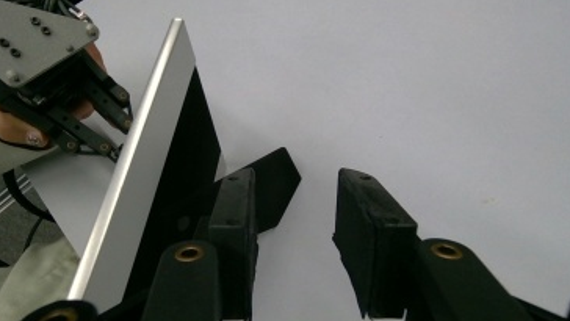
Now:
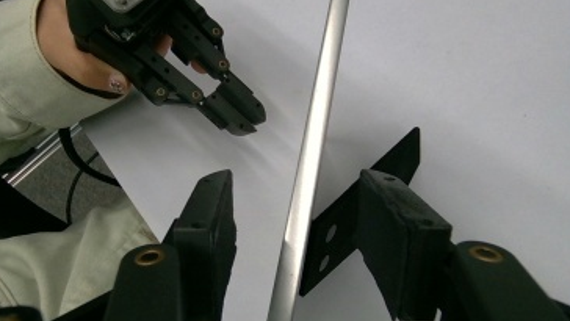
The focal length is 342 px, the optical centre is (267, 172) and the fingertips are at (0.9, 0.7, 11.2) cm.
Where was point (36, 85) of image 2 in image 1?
out of view
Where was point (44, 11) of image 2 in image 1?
out of view
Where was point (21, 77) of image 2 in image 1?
out of view
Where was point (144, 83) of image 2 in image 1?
[55, 138]
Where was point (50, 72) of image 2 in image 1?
out of view
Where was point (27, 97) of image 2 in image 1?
out of view
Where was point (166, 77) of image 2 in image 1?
[76, 133]
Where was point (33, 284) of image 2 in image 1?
out of view
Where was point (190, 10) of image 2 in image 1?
[98, 78]
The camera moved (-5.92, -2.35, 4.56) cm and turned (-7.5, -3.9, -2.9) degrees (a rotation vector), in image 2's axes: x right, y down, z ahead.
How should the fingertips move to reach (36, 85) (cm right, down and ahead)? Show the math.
Same point in image 1: out of view, so can't triangulate
Depth by eye ≈ 25.9 cm
Right of the camera ≈ -17.7 cm
Down from the camera ≈ -6.7 cm
Offset = (right, down, depth) - fingertips = (-17.7, -6.7, 25.9) - (0.9, 0.7, 11.2) = (-18.6, -7.4, 14.7) cm
Between the fingers? no
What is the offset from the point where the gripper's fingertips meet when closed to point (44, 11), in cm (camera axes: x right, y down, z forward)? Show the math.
Same point in image 1: out of view, so can't triangulate
Depth by eye ≈ 23.9 cm
Right of the camera ≈ -15.8 cm
Down from the camera ≈ -11.4 cm
Offset = (right, down, depth) - fingertips = (-15.8, -11.4, 23.9) - (0.9, 0.7, 11.2) = (-16.7, -12.1, 12.7) cm
Between the fingers? no
